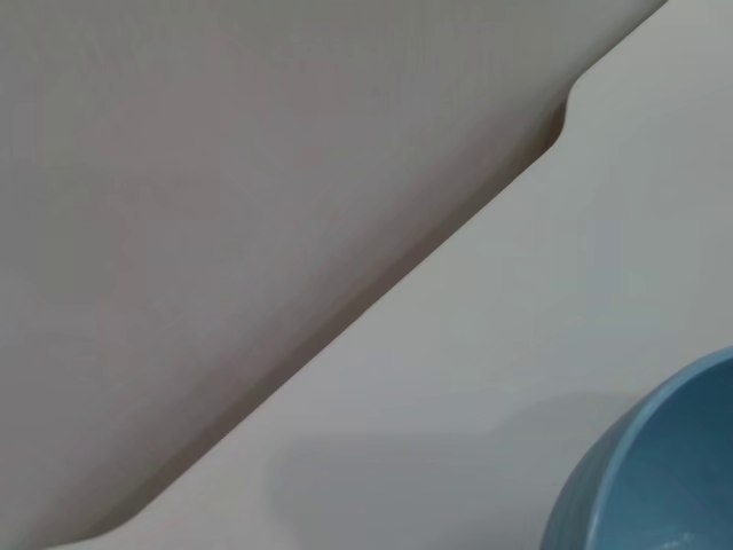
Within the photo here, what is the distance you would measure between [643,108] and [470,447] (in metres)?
0.245

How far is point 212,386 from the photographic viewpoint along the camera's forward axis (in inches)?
14.36

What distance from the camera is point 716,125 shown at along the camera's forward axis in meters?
0.414

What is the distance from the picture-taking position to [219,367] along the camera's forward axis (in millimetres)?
360

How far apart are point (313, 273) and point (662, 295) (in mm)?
179

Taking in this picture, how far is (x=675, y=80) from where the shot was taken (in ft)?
1.449

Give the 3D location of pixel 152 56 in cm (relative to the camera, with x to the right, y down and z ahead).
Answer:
(-7.0, -7.5, 23.9)

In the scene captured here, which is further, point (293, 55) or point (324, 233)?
point (324, 233)

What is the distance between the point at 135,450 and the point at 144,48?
7.97 inches

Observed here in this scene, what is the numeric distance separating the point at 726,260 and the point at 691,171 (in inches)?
2.51

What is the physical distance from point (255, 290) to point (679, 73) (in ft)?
0.994

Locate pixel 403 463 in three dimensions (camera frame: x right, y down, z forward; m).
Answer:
(0.021, 0.086, 0.325)

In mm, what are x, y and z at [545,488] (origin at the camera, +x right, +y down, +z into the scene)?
(82, 92, 308)

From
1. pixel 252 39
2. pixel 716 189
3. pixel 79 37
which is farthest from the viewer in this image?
pixel 716 189

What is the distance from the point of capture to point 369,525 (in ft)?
1.020

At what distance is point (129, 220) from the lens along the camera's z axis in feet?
0.886

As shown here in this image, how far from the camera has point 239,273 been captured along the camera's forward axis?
0.332m

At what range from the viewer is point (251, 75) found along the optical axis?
0.896ft

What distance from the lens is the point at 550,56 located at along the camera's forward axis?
42.9cm

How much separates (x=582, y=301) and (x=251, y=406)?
0.190m

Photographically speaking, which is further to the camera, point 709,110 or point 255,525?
point 709,110

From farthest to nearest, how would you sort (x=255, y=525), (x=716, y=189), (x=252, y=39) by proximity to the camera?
(x=716, y=189) > (x=255, y=525) > (x=252, y=39)
